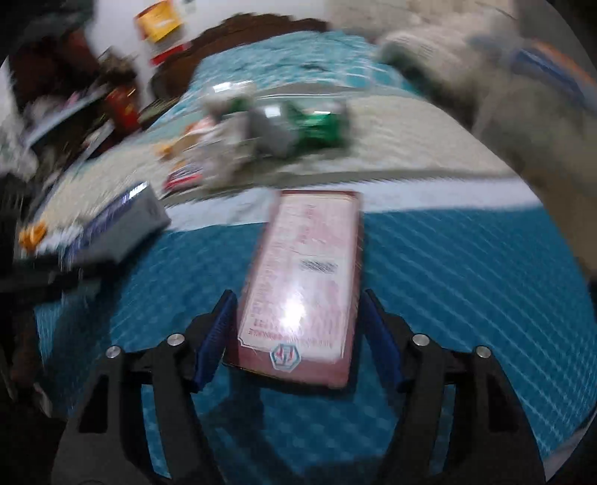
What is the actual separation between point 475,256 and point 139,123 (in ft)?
7.653

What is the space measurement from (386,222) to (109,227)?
227 millimetres

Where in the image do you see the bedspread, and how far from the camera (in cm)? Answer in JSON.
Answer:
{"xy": [466, 284], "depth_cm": 11.7}

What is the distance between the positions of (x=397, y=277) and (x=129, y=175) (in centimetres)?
45.8

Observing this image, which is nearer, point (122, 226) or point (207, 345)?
point (207, 345)

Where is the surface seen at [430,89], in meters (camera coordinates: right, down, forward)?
(0.385, -0.435, 0.475)

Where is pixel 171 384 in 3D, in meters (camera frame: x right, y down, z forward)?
(-0.037, 0.042, 0.050)

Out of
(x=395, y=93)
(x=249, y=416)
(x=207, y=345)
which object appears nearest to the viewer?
(x=207, y=345)

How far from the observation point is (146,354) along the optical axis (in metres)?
0.063

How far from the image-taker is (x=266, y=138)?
0.211 meters

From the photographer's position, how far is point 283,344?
93 mm

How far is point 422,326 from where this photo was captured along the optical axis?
109 millimetres

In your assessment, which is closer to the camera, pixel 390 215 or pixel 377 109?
pixel 390 215

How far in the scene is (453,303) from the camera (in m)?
0.112

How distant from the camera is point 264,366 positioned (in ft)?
0.295

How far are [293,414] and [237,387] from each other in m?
0.035

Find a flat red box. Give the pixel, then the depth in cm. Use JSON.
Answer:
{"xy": [310, 284], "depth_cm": 10.9}

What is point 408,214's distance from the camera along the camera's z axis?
163 mm

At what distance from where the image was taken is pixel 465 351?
9.2cm
